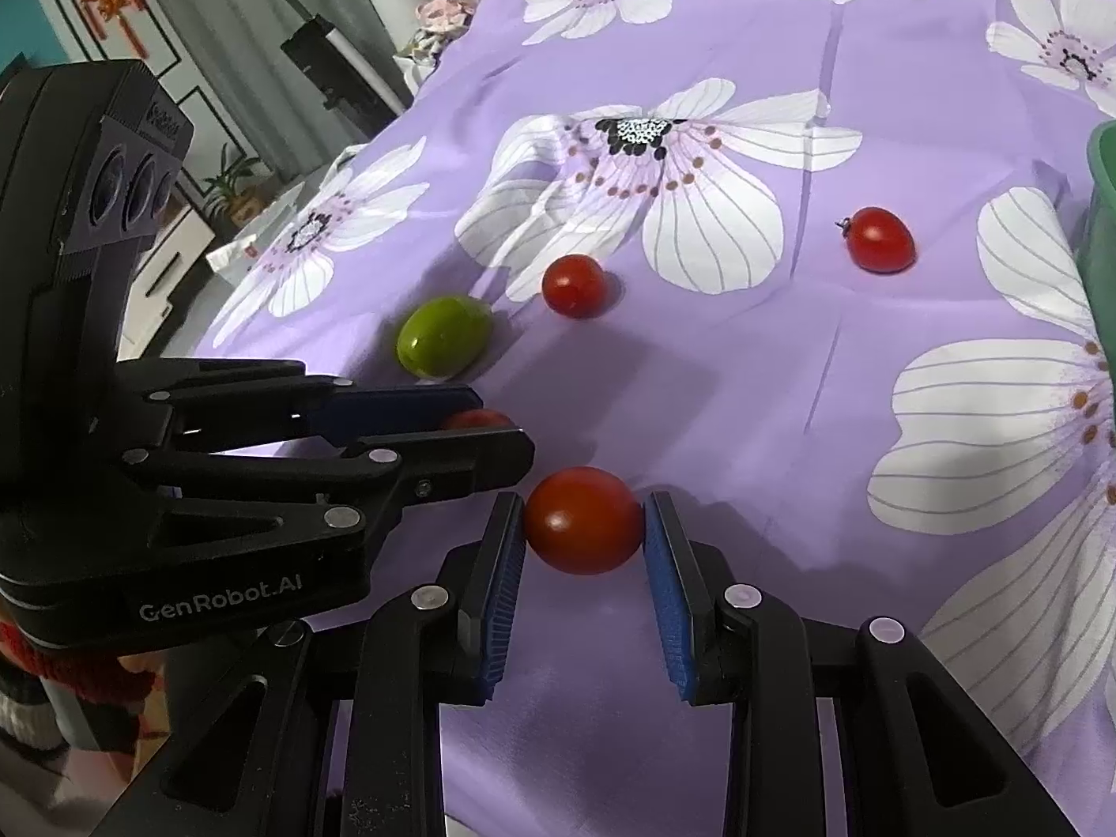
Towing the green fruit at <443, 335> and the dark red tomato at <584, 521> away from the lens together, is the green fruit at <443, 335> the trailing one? no
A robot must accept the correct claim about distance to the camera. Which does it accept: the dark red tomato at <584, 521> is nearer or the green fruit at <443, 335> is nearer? the dark red tomato is nearer
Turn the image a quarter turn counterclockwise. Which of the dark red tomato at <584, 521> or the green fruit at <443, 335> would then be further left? the green fruit
